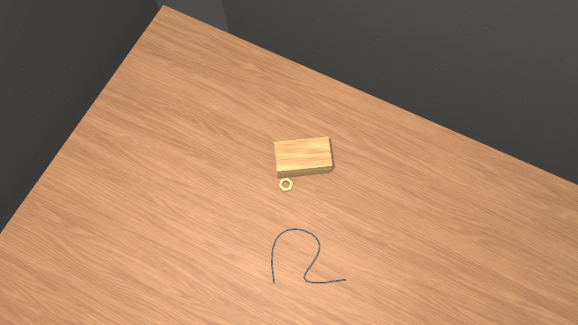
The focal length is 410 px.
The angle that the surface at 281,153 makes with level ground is 0°.
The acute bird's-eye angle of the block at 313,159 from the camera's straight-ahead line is 84°.
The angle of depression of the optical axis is 72°.
